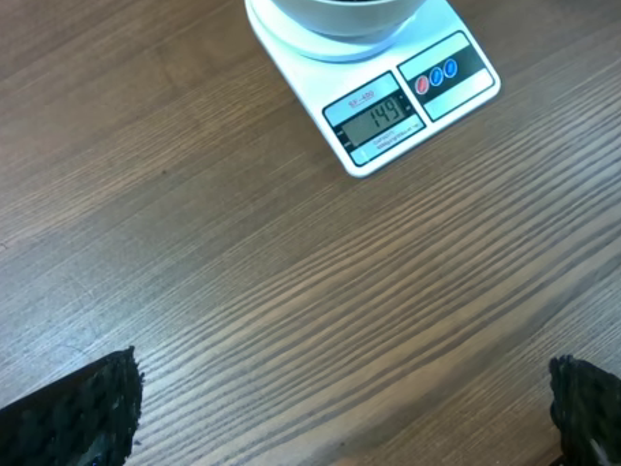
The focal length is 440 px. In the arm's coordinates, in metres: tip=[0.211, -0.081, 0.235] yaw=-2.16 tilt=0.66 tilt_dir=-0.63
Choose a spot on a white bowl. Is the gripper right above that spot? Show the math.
White bowl: at (347, 19)
Where the gripper would land: (343, 331)
Error right in the image ≈ -0.001 m
Error up in the image ≈ 0.204 m
Image right, in the arm's axes = (cos(yaw), sin(yaw)) = (cos(-2.16), sin(-2.16)) = (-0.556, -0.831)
Image up, in the arm's axes = (-sin(yaw), cos(yaw)) = (0.831, -0.556)
Move = error right · image right + error up · image up = -0.001 · (-0.556, -0.831) + 0.204 · (0.831, -0.556) = (0.170, -0.113) m
New position = tip + move = (0.211, -0.081) + (0.170, -0.113) = (0.381, -0.194) m
Distance to move = √(0.170² + (-0.113)²) = 0.204 m
Lined up (within 0.02 m)? 0.204 ≥ 0.02, so no
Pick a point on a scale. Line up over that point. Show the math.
Scale: at (386, 85)
Where the gripper would land: (343, 331)
Error right in the image ≈ 0.032 m
Error up in the image ≈ 0.191 m
Image right, in the arm's axes = (cos(yaw), sin(yaw)) = (cos(-2.16), sin(-2.16)) = (-0.556, -0.831)
Image up, in the arm's axes = (-sin(yaw), cos(yaw)) = (0.831, -0.556)
Move = error right · image right + error up · image up = 0.032 · (-0.556, -0.831) + 0.191 · (0.831, -0.556) = (0.141, -0.133) m
New position = tip + move = (0.211, -0.081) + (0.141, -0.133) = (0.352, -0.214) m
Distance to move = √(0.141² + (-0.133)²) = 0.194 m
Lined up before moving (within 0.02 m)? 0.194 ≥ 0.02, so no
